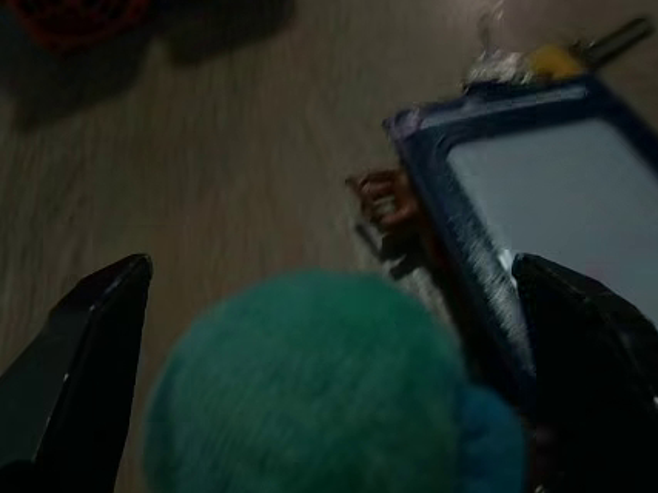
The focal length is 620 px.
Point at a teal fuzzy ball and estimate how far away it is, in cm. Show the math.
Position in the image: (321, 432)
Edges: (147, 420), (518, 420)
Span in pixels = 518 − 147 = 371 px
True span ≈ 6.4 cm
Distance from the camera = focal length × true span ÷ span in pixels = 620 × 6.4 ÷ 371 = 10.7 cm
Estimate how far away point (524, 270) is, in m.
0.11
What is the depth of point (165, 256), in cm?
21.1
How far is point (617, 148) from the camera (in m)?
0.16
